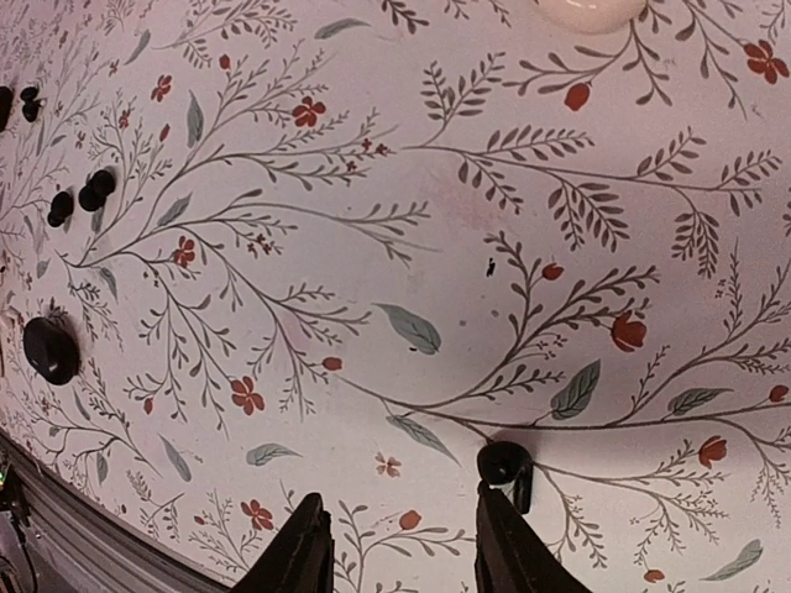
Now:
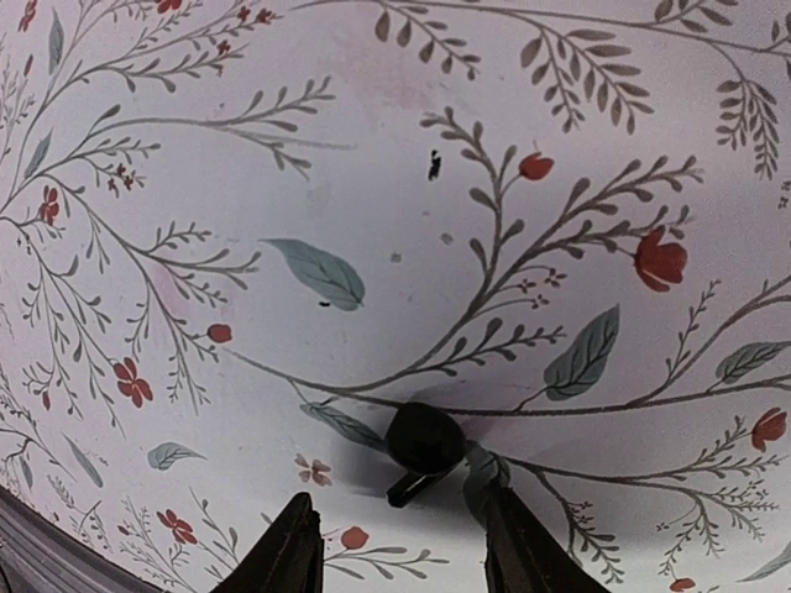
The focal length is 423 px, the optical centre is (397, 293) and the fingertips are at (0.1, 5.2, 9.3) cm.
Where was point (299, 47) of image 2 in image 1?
[407, 177]
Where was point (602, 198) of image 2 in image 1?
[592, 292]
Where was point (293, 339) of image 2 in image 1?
[388, 371]
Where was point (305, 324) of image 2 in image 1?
[398, 361]
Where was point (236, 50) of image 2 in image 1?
[361, 170]
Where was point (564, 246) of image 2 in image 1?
[566, 321]
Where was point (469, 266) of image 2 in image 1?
[507, 330]
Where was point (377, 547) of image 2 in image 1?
[425, 528]
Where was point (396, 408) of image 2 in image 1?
[453, 421]
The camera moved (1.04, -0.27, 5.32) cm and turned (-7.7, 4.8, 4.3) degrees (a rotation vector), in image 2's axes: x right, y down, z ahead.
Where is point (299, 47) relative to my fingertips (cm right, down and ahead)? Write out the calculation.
In image 1: (407, 177)
Lens distortion: too large to triangulate
Depth ~ 8.3 cm
Right of the camera ~ -2.2 cm
Down from the camera ~ -5.6 cm
From the fingertips = (right, down, depth) - fingertips = (-2.2, -5.6, 8.3) - (0.1, 5.2, 9.3) = (-2.3, -10.8, -1.0) cm
Between the fingers? no
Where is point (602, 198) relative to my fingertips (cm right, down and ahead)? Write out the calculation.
In image 1: (592, 292)
Lens distortion: large, but it has little effect on this depth
With the camera's turn undone = (592, 292) rotated by (7.7, -4.8, -4.3) degrees = (550, 223)
Disparity in x = 550 - 602 = -52 px
Pixels from centre = 550 - 397 = 153 px
Depth = (focal length * move right - pixels from centre * move ahead) / disparity = (423 * 1.04 - 153 * 5.32) / (-52) = (439.92 - 813.96) / (-52) = -374.04 / (-52) = 7.2 cm
Right of the camera ~ 3.9 cm
Down from the camera ~ -1.8 cm
From the fingertips = (right, down, depth) - fingertips = (3.9, -1.8, 7.2) - (0.1, 5.2, 9.3) = (3.8, -7.0, -2.1) cm
Between the fingers? no
